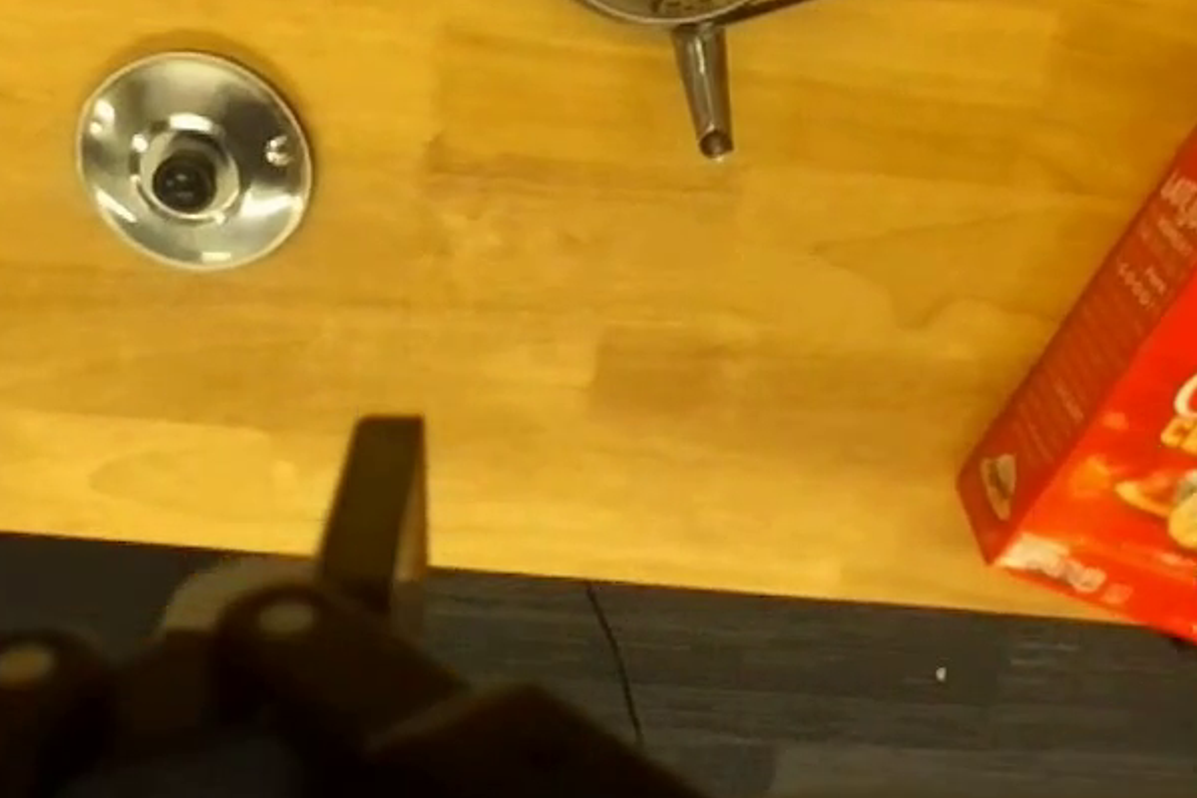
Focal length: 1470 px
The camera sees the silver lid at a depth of 583 mm.
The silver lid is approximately 93 mm in width.
